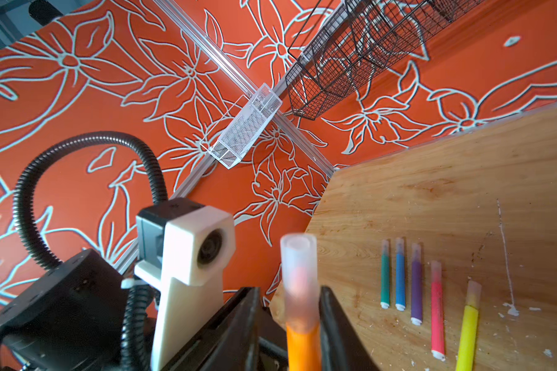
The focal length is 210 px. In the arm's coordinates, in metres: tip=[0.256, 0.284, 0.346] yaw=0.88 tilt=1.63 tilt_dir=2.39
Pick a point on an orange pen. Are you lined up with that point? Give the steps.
Orange pen: at (298, 244)
Where the gripper would land if lowered straight down: (287, 298)
Error right in the image ≈ 0.022 m
Error up in the image ≈ 0.001 m
Image right, in the arm's axes = (cos(yaw), sin(yaw)) = (cos(0.88), sin(0.88)) = (0.637, 0.771)
Image up, in the arm's axes = (-sin(yaw), cos(yaw)) = (-0.771, 0.637)
Move = error right * image right + error up * image up = 0.022 * (0.637, 0.771) + 0.001 * (-0.771, 0.637) = (0.013, 0.018) m
Target = tip + move = (0.256, 0.284) + (0.013, 0.018) = (0.269, 0.302) m
Distance to move = sqrt(0.013^2 + 0.018^2) = 0.022 m
Lined up (within 0.02 m)? 0.022 >= 0.02, so no
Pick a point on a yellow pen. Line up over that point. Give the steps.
Yellow pen: at (473, 294)
Where the gripper would land if lowered straight down: (287, 298)
Error right in the image ≈ 0.057 m
Error up in the image ≈ 0.149 m
Image right, in the arm's axes = (cos(yaw), sin(yaw)) = (cos(0.88), sin(0.88)) = (0.637, 0.771)
Image up, in the arm's axes = (-sin(yaw), cos(yaw)) = (-0.771, 0.637)
Move = error right * image right + error up * image up = 0.057 * (0.637, 0.771) + 0.149 * (-0.771, 0.637) = (-0.079, 0.139) m
Target = tip + move = (0.256, 0.284) + (-0.079, 0.139) = (0.177, 0.423) m
Distance to move = sqrt((-0.079)^2 + 0.139^2) = 0.160 m
Lined up before the move (within 0.02 m)? 0.160 >= 0.02, so no
